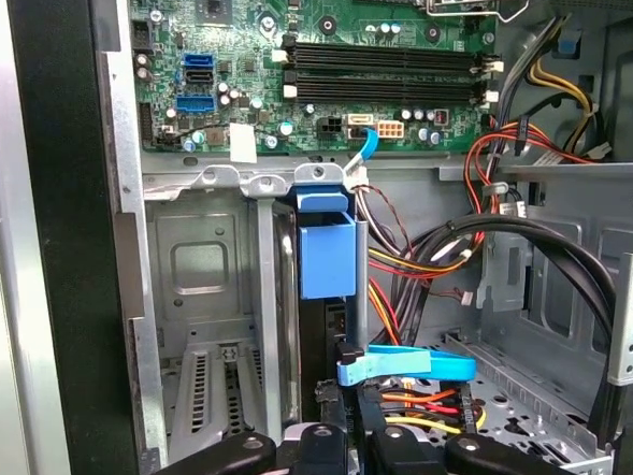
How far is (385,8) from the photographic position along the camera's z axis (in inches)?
11.31

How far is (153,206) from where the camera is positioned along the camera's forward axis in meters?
0.285

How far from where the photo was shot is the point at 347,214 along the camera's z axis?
0.525 feet

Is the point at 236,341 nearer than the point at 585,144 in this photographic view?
Yes

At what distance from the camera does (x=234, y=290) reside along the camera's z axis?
1.000 feet

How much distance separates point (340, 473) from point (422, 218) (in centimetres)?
25.8

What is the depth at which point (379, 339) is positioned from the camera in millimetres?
260

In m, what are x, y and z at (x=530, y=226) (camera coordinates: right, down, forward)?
(0.127, -0.007, 0.250)

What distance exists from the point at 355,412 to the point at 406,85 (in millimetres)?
227

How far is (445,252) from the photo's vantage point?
28.8 centimetres

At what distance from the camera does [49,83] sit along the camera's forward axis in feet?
0.361

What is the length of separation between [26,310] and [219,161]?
16.0cm

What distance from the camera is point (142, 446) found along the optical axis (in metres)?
0.134

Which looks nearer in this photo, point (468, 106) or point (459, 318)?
point (468, 106)

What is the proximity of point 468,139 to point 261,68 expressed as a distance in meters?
0.158

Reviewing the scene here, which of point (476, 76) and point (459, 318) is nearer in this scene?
point (476, 76)

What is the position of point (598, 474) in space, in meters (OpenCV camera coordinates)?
(0.125, 0.105, 0.184)

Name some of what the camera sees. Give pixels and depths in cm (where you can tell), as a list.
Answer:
- disk (328, 250): 15.2 cm
- light-blue data cable (406, 363)
- grey drive cage (206, 262): 29.7 cm
